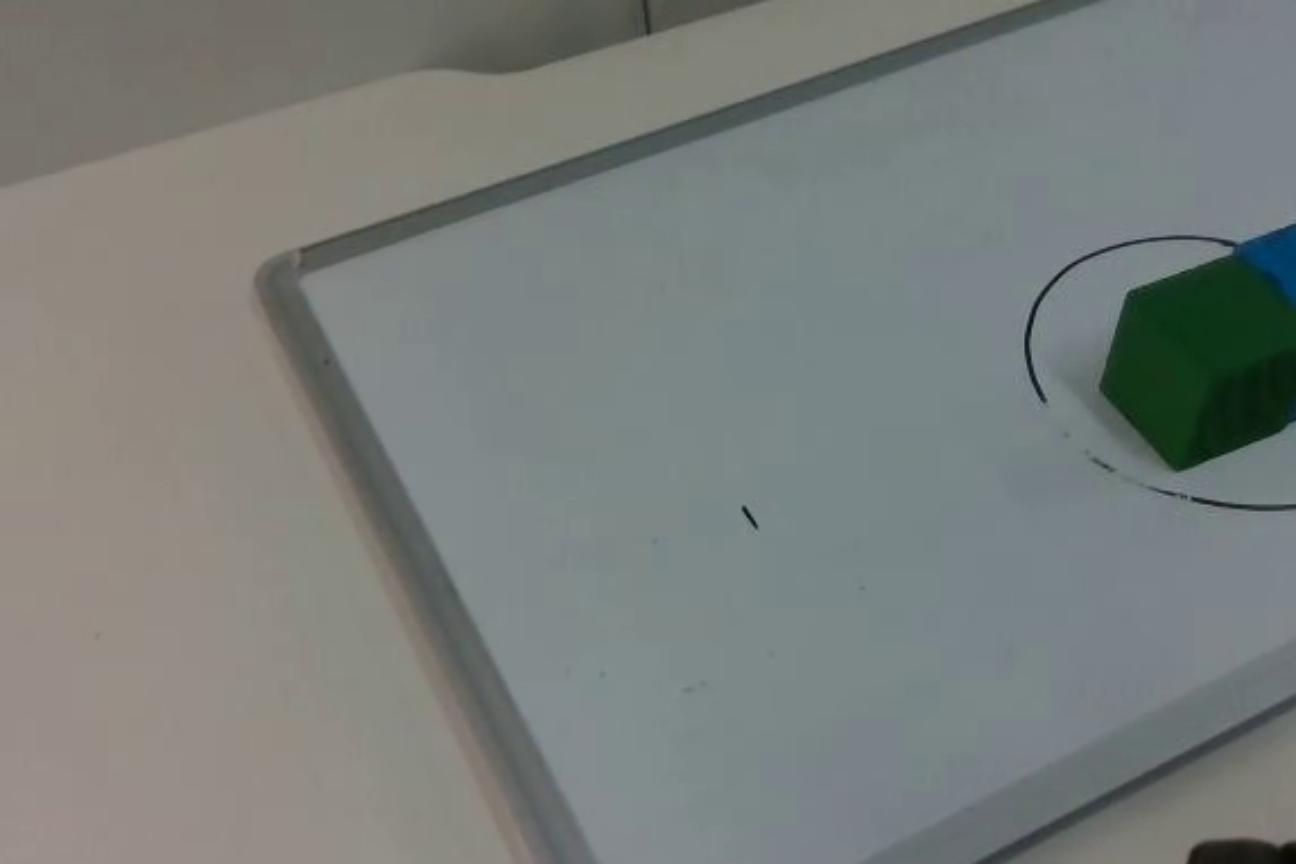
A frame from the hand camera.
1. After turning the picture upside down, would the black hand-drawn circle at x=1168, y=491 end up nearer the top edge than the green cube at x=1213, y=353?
yes
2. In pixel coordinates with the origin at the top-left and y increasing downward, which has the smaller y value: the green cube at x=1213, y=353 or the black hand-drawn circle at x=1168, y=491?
the green cube
